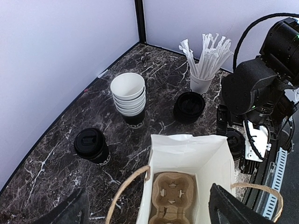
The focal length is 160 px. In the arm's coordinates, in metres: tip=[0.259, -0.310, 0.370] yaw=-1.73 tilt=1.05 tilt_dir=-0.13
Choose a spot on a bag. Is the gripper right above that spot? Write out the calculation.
Bag: at (187, 154)
Where the gripper would land: (156, 210)
Gap right in the picture: about 0.058 m
Gap up in the picture: about 0.087 m
Picture right, in the arm's axes = (cos(yaw), sin(yaw)) = (cos(-1.73), sin(-1.73)) = (-0.159, -0.987)
Picture up, in the arm's axes = (-sin(yaw), cos(yaw)) = (0.987, -0.159)
Move = gap right * picture right + gap up * picture up = 0.058 * (-0.159, -0.987) + 0.087 * (0.987, -0.159) = (0.077, -0.071) m
Target = tip + move = (0.259, -0.310) + (0.077, -0.071) = (0.336, -0.381) m
Length of the move = sqrt(0.077^2 + (-0.071)^2) = 0.105 m
Lined up (within 0.02 m)? 0.105 >= 0.02, so no
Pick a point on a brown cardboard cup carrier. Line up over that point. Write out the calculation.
Brown cardboard cup carrier: at (180, 196)
Where the gripper would land: (156, 210)
Gap right in the picture: about 0.064 m
Gap up in the picture: about 0.033 m
Picture right, in the arm's axes = (cos(yaw), sin(yaw)) = (cos(-1.73), sin(-1.73)) = (-0.159, -0.987)
Picture up, in the arm's axes = (-sin(yaw), cos(yaw)) = (0.987, -0.159)
Move = gap right * picture right + gap up * picture up = 0.064 * (-0.159, -0.987) + 0.033 * (0.987, -0.159) = (0.022, -0.068) m
Target = tip + move = (0.259, -0.310) + (0.022, -0.068) = (0.281, -0.378) m
Length of the move = sqrt(0.022^2 + (-0.068)^2) = 0.071 m
Lined up before the move (within 0.02 m)? 0.071 >= 0.02, so no
